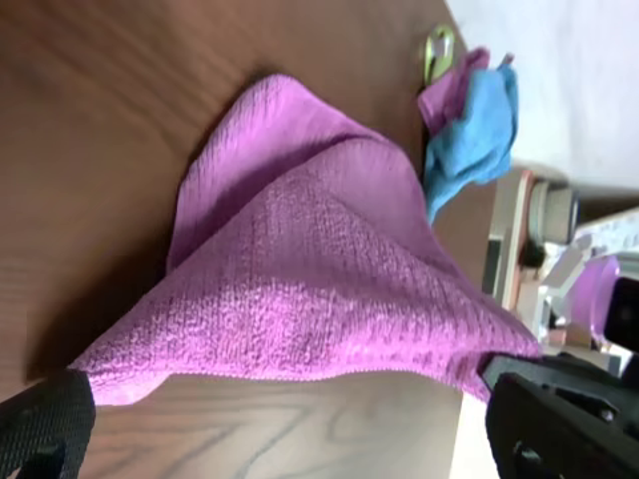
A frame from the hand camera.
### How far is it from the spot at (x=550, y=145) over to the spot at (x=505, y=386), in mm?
1147 mm.

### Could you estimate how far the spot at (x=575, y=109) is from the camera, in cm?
91 cm.

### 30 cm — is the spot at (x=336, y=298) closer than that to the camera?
Yes.

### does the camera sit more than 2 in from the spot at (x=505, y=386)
Yes.

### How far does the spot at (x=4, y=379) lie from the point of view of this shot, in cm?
19 cm.

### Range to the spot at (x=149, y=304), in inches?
8 in.

